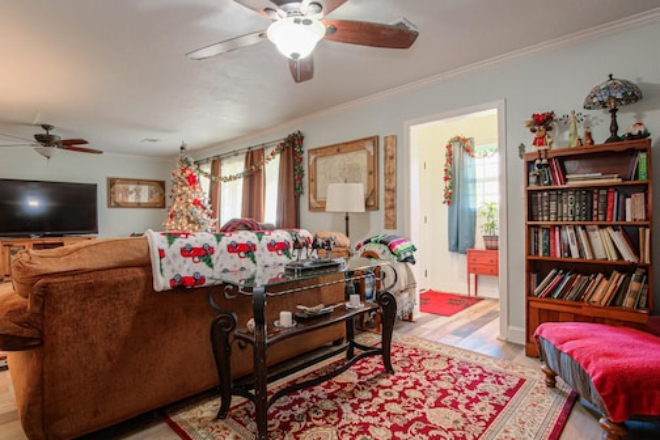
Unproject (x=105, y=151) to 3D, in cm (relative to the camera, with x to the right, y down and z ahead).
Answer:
(-449, -137, 667)

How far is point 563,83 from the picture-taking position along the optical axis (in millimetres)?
2948

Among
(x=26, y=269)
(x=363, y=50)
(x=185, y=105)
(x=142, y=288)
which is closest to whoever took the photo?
(x=26, y=269)

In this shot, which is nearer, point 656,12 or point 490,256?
point 656,12

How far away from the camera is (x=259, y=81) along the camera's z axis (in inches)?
140

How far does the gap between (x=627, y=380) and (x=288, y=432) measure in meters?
1.55

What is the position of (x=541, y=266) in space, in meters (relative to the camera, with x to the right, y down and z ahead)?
(1.72, 0.38, 3.04)

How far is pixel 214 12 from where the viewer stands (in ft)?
7.54

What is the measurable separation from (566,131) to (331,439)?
283 cm

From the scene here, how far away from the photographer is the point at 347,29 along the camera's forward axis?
2.03 meters

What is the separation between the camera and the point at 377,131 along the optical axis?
4.13 metres

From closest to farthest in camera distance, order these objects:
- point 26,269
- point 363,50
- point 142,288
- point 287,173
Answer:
1. point 26,269
2. point 142,288
3. point 363,50
4. point 287,173

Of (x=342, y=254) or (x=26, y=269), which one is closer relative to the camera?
(x=26, y=269)

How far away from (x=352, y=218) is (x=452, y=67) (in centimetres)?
194

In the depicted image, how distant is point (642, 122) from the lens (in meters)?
2.64

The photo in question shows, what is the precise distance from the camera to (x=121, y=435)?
5.57 feet

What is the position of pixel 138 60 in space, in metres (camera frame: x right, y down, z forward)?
(-1.70, -1.41, 2.97)

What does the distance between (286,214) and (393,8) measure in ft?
10.4

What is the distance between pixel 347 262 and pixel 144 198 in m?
6.39

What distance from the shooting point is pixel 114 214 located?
23.0ft

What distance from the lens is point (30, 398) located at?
4.67 ft

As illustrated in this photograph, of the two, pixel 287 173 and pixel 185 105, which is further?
pixel 287 173

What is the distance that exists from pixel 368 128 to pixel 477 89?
1.24 metres
